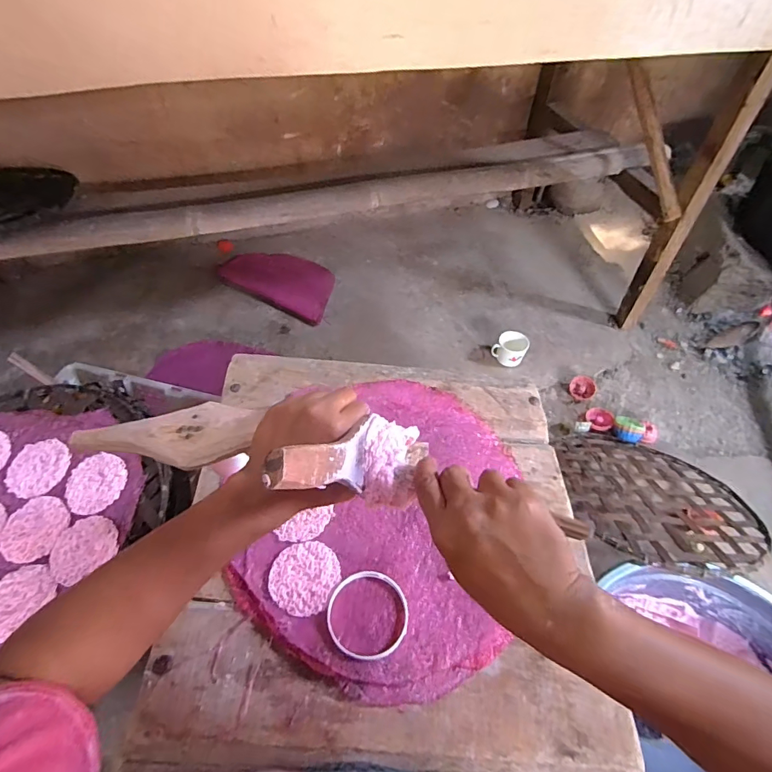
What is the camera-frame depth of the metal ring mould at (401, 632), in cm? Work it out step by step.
Opposite edges: (367, 571), (367, 661)
Actual size parallel to the image plane ≈ 10.1 cm
Size in the image = 661 − 571 = 90 px
Focal length ≈ 440 px
Depth = focal length × actual size / size in the image = 440 × 10.1 / 90 = 49.4 cm
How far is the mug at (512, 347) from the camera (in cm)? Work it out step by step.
Opposite edges: (520, 332), (500, 365)
Actual size parallel to the image plane ≈ 10.0 cm
Size in the image = √((520 − 500)² + (365 − 332)²) = 39 px
Depth = focal length × actual size / size in the image = 440 × 10.0 / 39 = 112.8 cm
